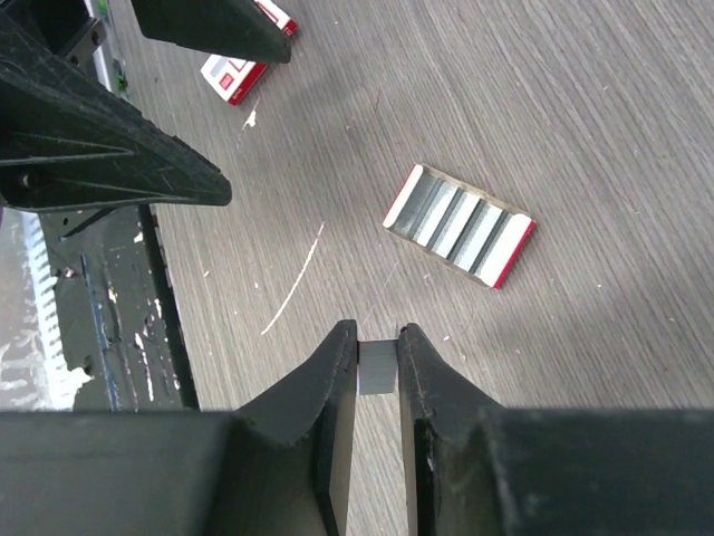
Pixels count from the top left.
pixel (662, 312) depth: 0.204 m.
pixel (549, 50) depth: 0.243 m.
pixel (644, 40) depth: 0.222 m.
